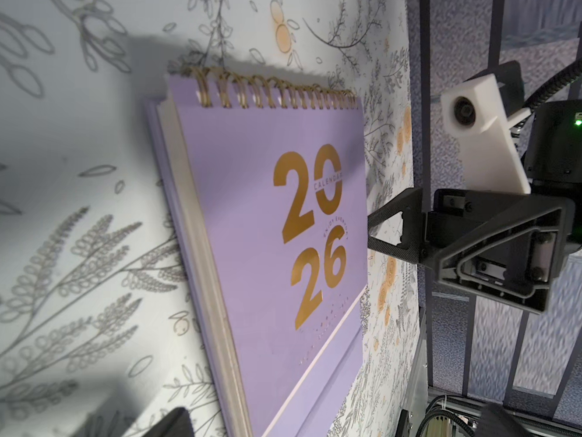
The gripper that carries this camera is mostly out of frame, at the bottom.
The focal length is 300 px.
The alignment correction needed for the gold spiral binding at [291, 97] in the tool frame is 1.9 centimeters to the left and 8.5 centimeters up.
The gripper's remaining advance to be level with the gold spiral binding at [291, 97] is 9.3 centimeters.
